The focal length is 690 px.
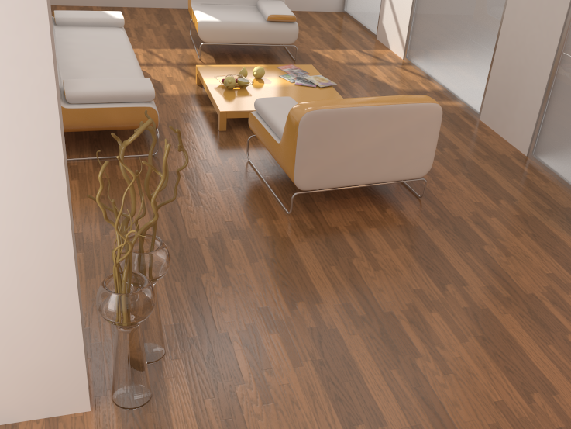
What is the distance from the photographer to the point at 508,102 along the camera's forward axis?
5190 millimetres

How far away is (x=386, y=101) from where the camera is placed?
385cm

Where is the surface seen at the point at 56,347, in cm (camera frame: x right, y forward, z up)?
(-79, 241, -46)

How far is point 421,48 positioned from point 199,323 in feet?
14.2

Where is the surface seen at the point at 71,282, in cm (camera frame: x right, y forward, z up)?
(-70, 230, -23)

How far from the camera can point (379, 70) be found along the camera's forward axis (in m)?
6.51

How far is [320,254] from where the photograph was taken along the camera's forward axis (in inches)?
144

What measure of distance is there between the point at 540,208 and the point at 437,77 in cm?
231

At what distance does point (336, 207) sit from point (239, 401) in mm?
1697

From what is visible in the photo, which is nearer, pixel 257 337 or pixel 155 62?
pixel 257 337

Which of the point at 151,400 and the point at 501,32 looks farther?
the point at 501,32

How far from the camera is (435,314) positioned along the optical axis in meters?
3.26

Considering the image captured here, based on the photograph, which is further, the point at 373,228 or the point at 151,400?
the point at 373,228

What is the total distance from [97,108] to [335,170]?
152 centimetres

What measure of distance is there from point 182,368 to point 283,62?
4.19 meters

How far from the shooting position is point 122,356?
2.51 metres

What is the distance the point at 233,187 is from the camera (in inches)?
167

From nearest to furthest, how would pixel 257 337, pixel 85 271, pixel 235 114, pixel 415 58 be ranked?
pixel 257 337 < pixel 85 271 < pixel 235 114 < pixel 415 58

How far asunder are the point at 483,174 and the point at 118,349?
304 cm

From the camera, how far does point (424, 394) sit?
2.78 meters

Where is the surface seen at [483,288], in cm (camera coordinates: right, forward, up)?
(102, 348, -38)

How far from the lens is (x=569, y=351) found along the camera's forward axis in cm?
309

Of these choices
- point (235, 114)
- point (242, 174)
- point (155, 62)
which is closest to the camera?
point (242, 174)
